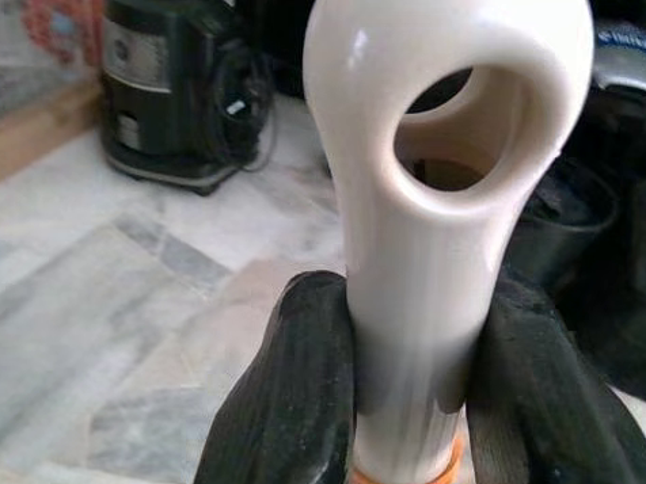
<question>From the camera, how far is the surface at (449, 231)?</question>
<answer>Around 2.5 inches.</answer>
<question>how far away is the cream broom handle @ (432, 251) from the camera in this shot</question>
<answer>Maybe 2.6 inches.</answer>
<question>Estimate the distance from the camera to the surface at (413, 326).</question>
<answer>The camera is 2.9 inches from the surface at (413, 326).</answer>
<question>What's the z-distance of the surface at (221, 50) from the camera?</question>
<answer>The camera is 46.1 inches from the surface at (221, 50).</answer>
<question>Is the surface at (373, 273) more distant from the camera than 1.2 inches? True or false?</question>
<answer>true</answer>
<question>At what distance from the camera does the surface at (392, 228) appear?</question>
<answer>Somewhere near 2.5 inches.</answer>
